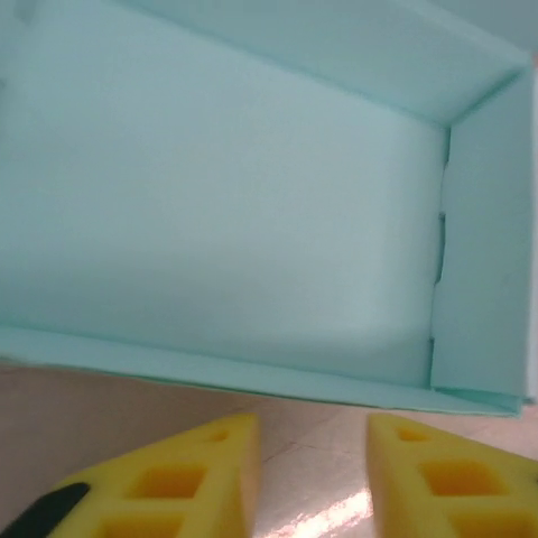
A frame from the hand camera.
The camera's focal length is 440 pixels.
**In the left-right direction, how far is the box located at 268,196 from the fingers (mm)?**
13 mm to the left

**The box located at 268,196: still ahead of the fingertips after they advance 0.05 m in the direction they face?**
Yes

